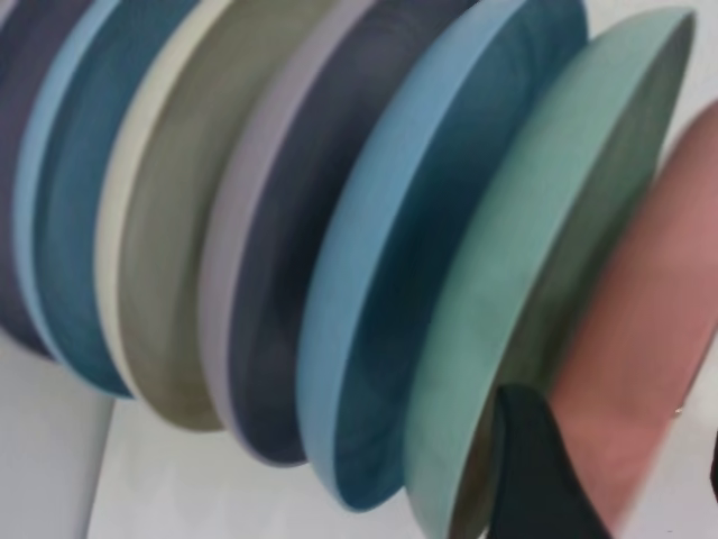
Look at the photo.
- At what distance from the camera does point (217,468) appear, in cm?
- 41.7 centimeters
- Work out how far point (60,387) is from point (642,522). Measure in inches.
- 13.5 inches
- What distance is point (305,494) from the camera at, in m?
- 0.398 meters
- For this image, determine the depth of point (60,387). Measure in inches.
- 17.1 inches
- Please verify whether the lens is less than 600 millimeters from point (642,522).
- Yes
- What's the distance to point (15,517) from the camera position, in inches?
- 17.0 inches
